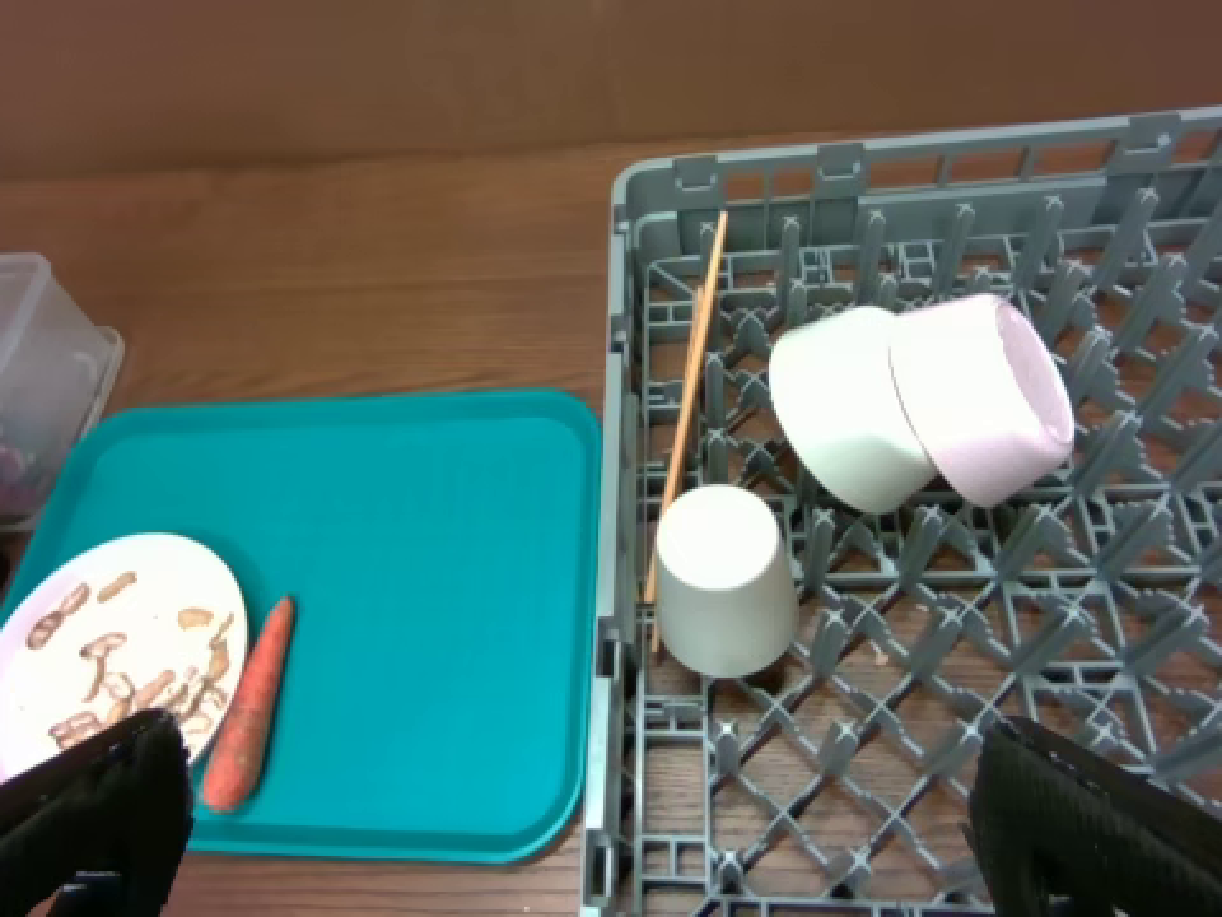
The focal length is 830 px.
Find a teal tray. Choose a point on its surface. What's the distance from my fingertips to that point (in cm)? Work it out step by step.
Where the fingertips would meet: pixel (576, 758), depth ≈ 9.5 cm
Teal tray: pixel (395, 508), depth ≈ 56.8 cm
Ahead = object depth - fingertip depth = 56.8 - 9.5 = 47.3 cm
Right of the fingertips ≈ -12.5 cm
Down from the fingertips ≈ 0.2 cm
Distance = sqrt(ahead^2 + right^2 + down^2) = sqrt(47.3^2 + (-12.5)^2 + 0.2^2) = 48.9 cm
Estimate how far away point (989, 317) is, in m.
0.42
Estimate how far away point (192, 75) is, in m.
0.74
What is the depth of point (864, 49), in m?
0.63
